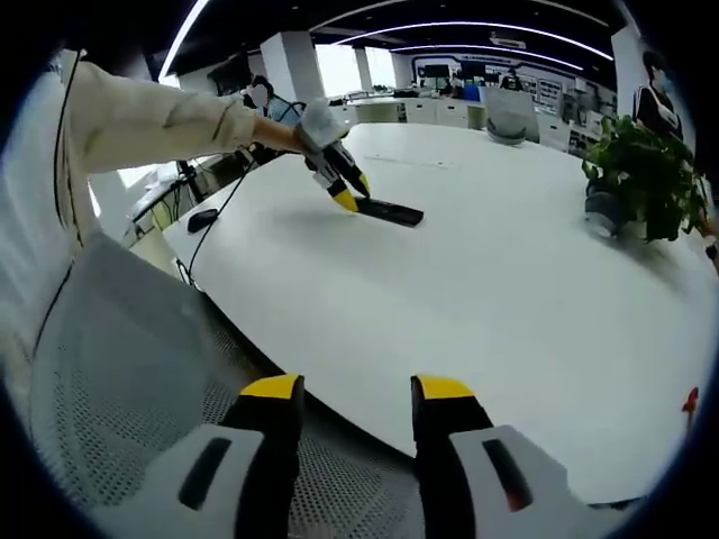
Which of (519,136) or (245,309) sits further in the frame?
(519,136)

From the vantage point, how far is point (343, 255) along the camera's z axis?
0.349 meters

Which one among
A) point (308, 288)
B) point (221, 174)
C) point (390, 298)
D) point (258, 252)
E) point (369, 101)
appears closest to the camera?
point (390, 298)

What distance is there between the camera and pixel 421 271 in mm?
299

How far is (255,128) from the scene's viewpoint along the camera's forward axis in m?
0.298

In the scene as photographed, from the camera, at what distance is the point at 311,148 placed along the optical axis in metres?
0.337

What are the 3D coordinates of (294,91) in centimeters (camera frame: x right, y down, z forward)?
(-117.0, -331.9, 337.8)

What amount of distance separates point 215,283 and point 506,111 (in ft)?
6.078

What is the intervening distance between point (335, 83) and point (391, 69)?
158.3 centimetres

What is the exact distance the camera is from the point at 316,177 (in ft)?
1.210

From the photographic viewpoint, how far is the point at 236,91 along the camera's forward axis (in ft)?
4.631

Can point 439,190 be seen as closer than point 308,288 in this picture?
No

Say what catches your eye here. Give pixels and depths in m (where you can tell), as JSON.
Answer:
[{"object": "mesh chair", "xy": [125, 371]}, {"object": "table", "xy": [506, 292], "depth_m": 0.249}]

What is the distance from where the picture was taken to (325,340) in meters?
0.249

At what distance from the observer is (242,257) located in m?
0.393

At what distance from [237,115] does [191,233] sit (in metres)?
0.411

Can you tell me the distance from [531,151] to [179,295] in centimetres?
109.5

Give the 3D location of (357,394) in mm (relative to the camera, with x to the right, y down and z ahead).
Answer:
(0, 117, 200)
